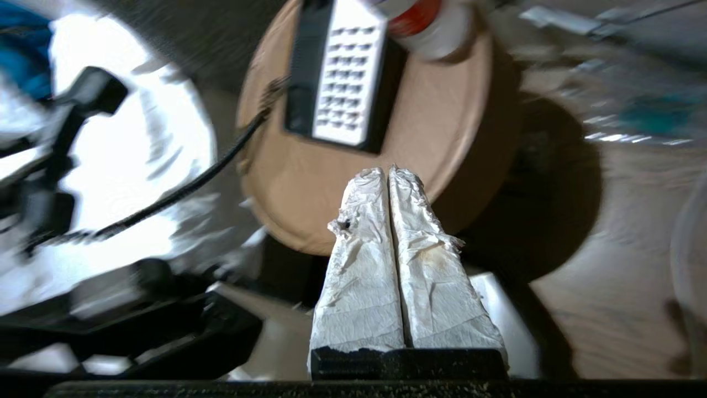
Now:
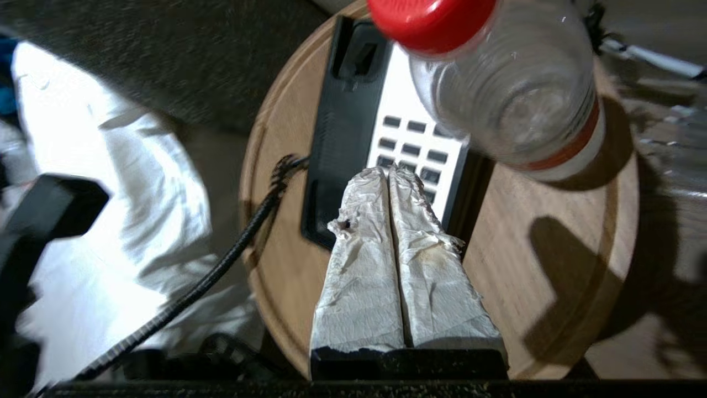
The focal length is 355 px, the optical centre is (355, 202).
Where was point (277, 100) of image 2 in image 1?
[267, 47]
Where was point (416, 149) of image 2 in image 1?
[353, 45]
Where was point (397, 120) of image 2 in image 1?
[341, 30]
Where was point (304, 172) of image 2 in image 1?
[285, 94]
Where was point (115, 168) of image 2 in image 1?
[139, 110]
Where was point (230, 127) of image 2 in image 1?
[231, 85]
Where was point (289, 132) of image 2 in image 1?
[275, 69]
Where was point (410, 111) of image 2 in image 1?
[348, 23]
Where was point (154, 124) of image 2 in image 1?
[173, 72]
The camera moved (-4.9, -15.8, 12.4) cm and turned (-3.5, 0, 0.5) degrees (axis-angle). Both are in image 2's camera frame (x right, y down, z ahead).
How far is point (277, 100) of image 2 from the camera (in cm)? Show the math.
Same point in image 1: (267, 47)
Lens distortion: small
Corrected for the turn = (267, 47) rotated by (3.5, 0, -0.5) degrees = (263, 21)
Parallax in y = 21 - 100 = -79 px
Pixels from centre = 21 - 202 = -181 px
Depth = (focal length * move down - pixels from centre * move ahead) / parallax = (355 * (-15.8) - (-181) * 12.4) / (-79) = (-5609 - (-2244.4)) / (-79) = -3364.6 / (-79) = 42.6 cm
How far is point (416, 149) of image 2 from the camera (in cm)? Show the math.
Same point in image 1: (353, 45)
Lens distortion: small
Corrected for the turn = (353, 45) rotated by (3.5, 0, -0.5) degrees = (351, 18)
Parallax in y = 18 - 149 = -131 px
Pixels from centre = 18 - 202 = -184 px
Depth = (focal length * move down - pixels from centre * move ahead) / parallax = (355 * (-15.8) - (-184) * 12.4) / (-131) = (-5609 - (-2281.6)) / (-131) = -3327.4 / (-131) = 25.4 cm
